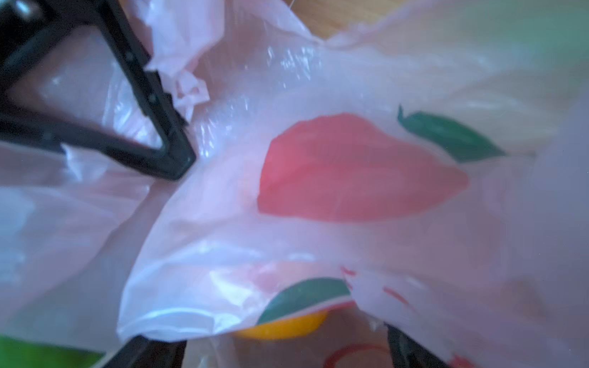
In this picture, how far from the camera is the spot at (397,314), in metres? The distance between the lens and the spot at (397,314) is 0.095 meters.
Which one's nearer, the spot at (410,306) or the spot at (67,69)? Between the spot at (67,69) and the spot at (410,306), the nearer to the camera turns out to be the spot at (67,69).
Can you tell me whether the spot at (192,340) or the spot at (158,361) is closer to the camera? Out of the spot at (192,340) and the spot at (158,361), closest to the camera is the spot at (158,361).
